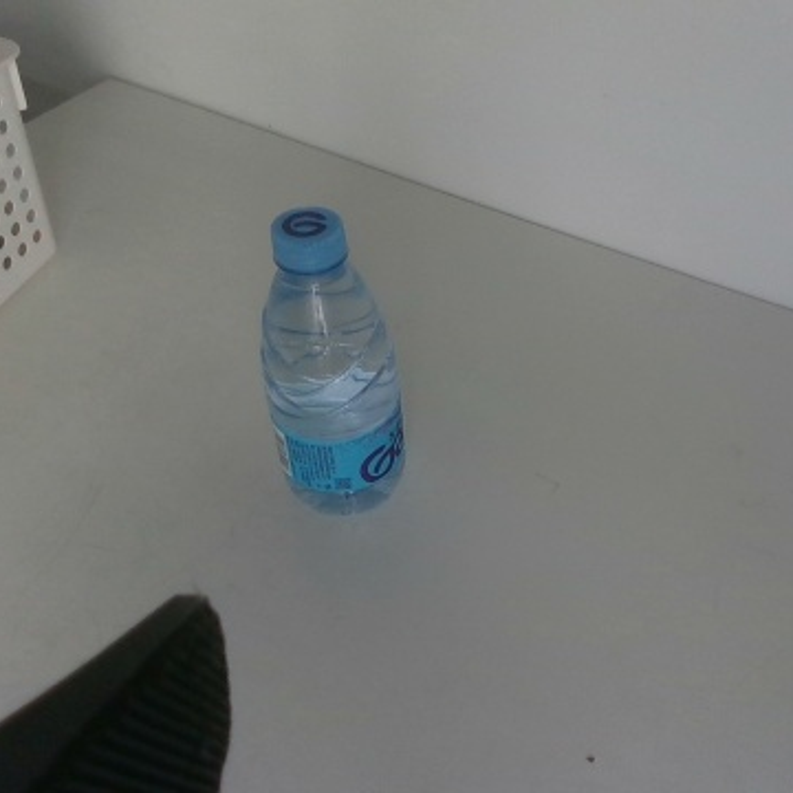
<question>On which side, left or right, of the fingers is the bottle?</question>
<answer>left</answer>
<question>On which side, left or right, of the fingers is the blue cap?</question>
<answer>left</answer>
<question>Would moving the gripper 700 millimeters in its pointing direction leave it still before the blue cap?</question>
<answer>no</answer>
